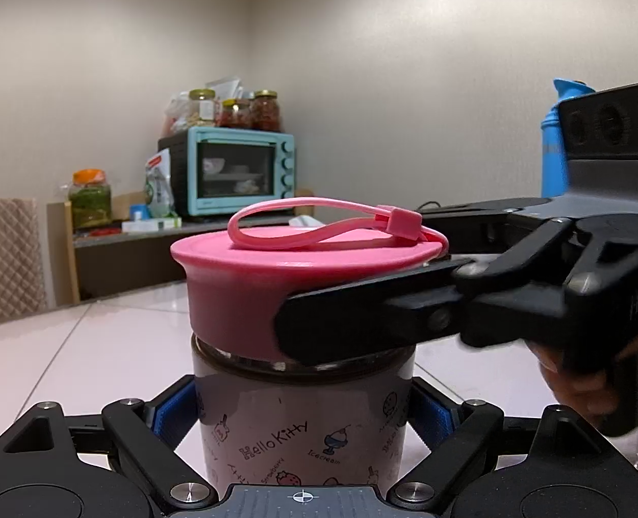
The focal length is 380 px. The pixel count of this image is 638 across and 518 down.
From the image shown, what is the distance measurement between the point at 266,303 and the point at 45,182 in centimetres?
118.8

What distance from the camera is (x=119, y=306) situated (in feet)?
1.649

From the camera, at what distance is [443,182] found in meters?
1.081

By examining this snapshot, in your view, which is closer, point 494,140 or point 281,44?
point 494,140

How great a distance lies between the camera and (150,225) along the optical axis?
981 millimetres

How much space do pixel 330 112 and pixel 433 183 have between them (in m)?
0.440

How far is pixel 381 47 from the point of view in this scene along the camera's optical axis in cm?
112.6

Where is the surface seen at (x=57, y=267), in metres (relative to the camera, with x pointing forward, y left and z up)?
(0.932, 0.758, -0.010)

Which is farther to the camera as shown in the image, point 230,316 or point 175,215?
point 175,215

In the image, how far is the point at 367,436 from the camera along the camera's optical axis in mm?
106

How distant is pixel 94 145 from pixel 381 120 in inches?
36.08

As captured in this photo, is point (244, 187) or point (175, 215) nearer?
point (175, 215)

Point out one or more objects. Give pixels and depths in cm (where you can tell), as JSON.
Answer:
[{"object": "pale tiled table", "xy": [45, 355], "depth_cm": 32.5}, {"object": "pink cap", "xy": [249, 285]}, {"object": "pink strap", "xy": [315, 221]}, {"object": "turquoise toaster oven", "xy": [239, 170], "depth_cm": 124.7}, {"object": "bottle", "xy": [301, 427], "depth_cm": 10.1}]

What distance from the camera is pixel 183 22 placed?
1194 millimetres

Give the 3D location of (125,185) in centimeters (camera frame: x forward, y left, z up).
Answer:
(113.2, 62.7, 25.0)

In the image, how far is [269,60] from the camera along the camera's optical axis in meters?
1.388

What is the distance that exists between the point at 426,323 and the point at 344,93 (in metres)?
1.275

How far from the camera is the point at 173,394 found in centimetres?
11.2
